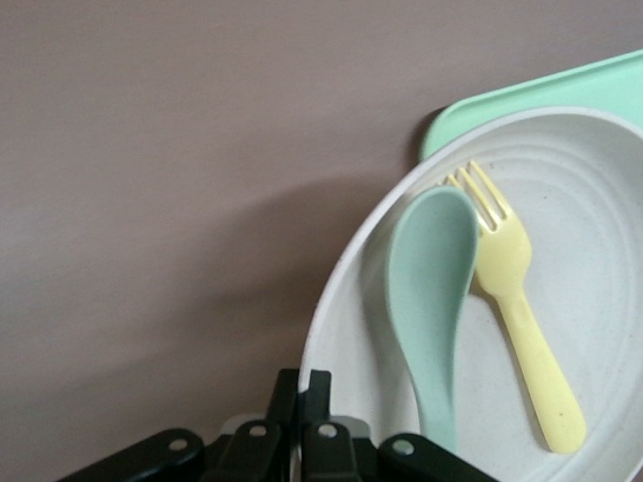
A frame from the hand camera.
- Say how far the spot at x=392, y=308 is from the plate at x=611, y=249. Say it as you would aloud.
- one hundred ten millimetres
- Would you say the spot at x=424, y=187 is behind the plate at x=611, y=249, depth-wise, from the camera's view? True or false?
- false
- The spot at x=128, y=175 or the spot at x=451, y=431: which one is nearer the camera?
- the spot at x=451, y=431
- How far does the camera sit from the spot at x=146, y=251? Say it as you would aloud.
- two hundred thirty-four millimetres
